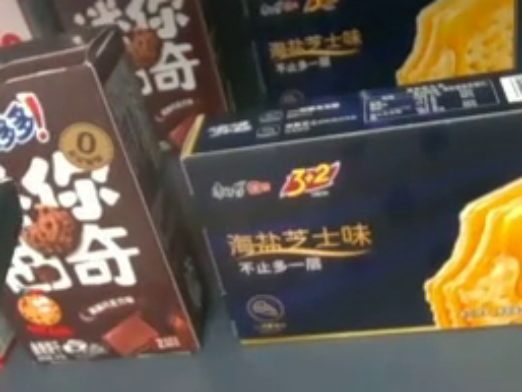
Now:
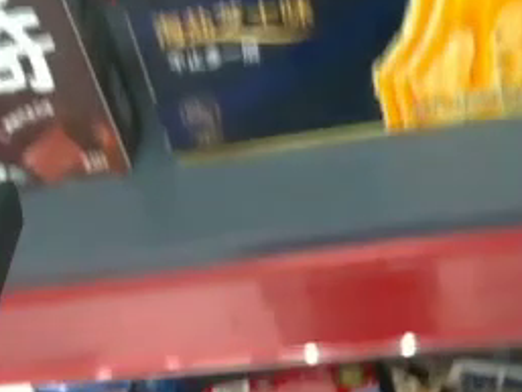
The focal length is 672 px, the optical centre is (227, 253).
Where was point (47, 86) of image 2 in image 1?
[130, 282]
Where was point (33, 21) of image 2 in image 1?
[122, 233]
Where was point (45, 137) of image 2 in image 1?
[124, 320]
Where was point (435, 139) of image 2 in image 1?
[483, 336]
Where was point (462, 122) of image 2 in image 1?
[507, 323]
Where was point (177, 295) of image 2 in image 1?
out of view
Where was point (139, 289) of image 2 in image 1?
out of view
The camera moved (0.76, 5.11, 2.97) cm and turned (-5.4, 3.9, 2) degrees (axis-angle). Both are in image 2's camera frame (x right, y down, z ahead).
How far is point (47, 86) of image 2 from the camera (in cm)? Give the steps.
In image 1: (130, 282)
Lens distortion: small
With the camera's turn undone = (130, 282) rotated by (5.4, -3.9, -2) degrees = (83, 223)
Shift in y = 223 - 86 = 137 px
Pixels from centre = 223 - 253 = -30 px
Depth = (focal length * move down - pixels from centre * move ahead) / shift = (672 * 5.11 - (-30) * 2.97) / 137 = (3433.92 - (-89.1)) / 137 = 3523.02 / 137 = 25.7 cm
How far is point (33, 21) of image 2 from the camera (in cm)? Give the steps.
In image 1: (122, 233)
Lens distortion: small
With the camera's turn undone = (122, 233) rotated by (5.4, -3.9, -2) degrees = (72, 173)
Shift in y = 173 - 21 = 152 px
Pixels from centre = 173 - 253 = -80 px
Depth = (focal length * move down - pixels from centre * move ahead) / shift = (672 * 5.11 - (-80) * 2.97) / 152 = (3433.92 - (-237.6)) / 152 = 3671.52 / 152 = 24.2 cm
